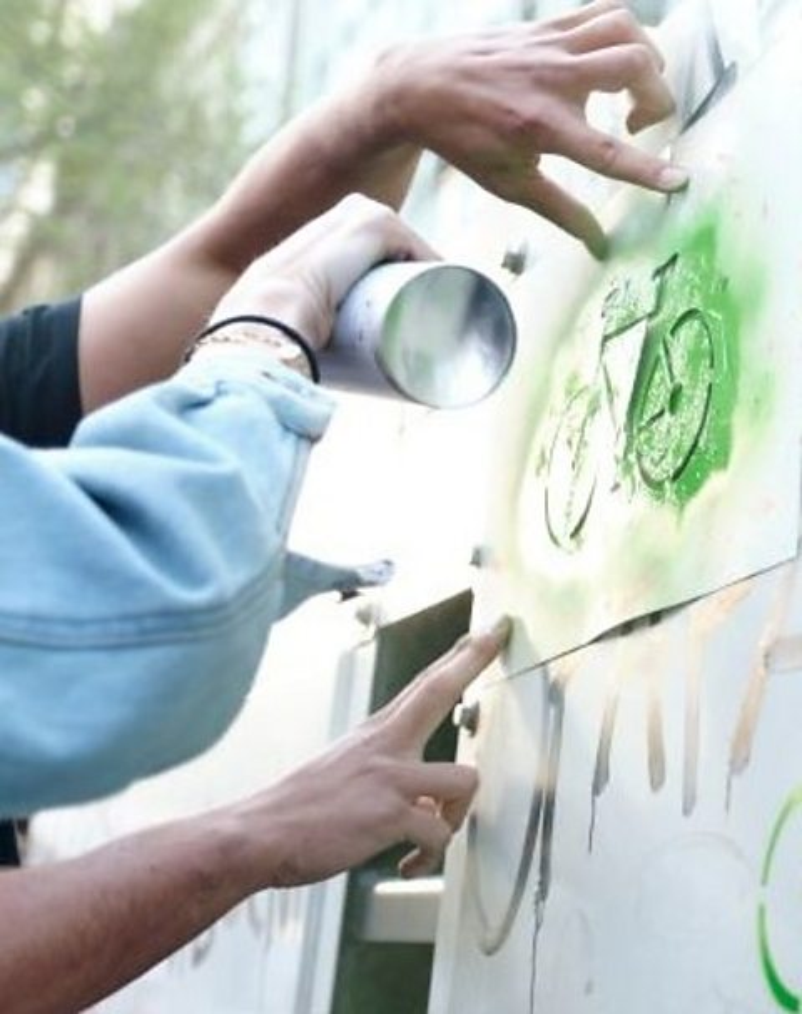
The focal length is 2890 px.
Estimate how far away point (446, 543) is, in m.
1.868
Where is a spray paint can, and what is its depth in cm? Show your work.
Pixel: (421, 334)
Edge pixels: (329, 341), (515, 328)
Span in pixels = sqrt((515 - 329)^2 + (341 - 328)^2) = 186 px
Physical span ≈ 10.0 cm
Depth = focal length * physical span / span in pixels = 2890 * 10.0 / 186 = 155.4 cm
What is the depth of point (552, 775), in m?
1.566
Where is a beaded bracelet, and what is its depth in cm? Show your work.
Pixel: (266, 324)
Edge pixels: (209, 324), (313, 349)
Span in pixels = sqrt((313 - 209)^2 + (349 - 324)^2) = 107 px
Physical span ≈ 5.3 cm
Depth = focal length * physical span / span in pixels = 2890 * 5.3 / 107 = 143.1 cm
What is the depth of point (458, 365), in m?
1.560
